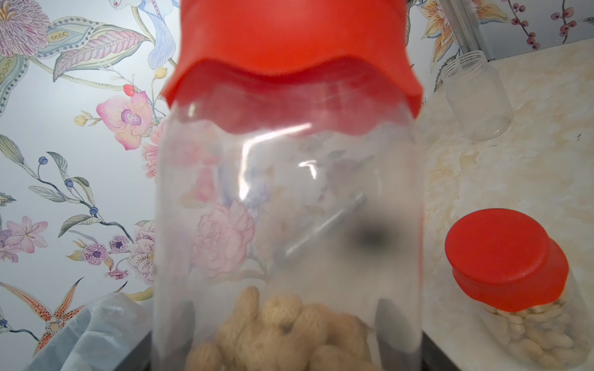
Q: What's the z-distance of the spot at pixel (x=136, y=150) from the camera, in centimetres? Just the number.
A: 43.6
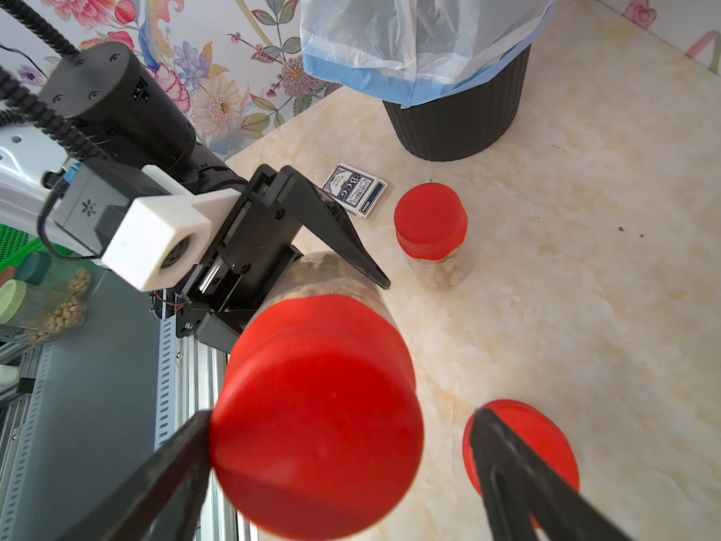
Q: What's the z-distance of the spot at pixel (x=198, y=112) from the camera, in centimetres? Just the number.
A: 63.7
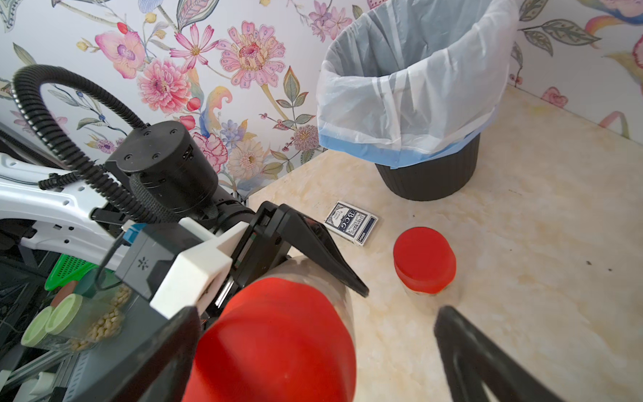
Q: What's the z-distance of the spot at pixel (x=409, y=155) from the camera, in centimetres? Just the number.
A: 34.9
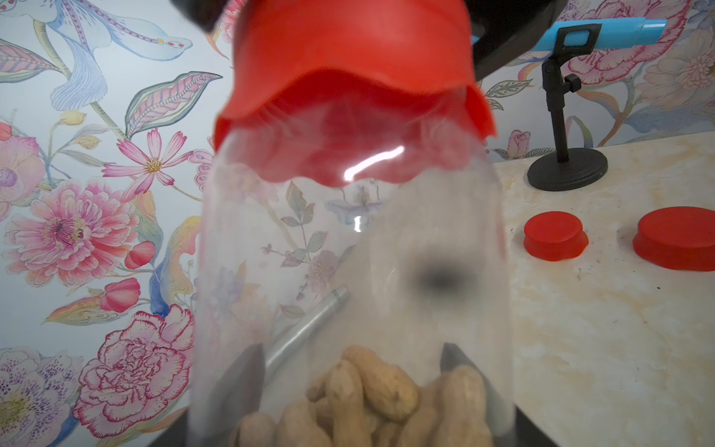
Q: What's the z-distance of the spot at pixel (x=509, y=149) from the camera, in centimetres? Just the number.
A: 64.0
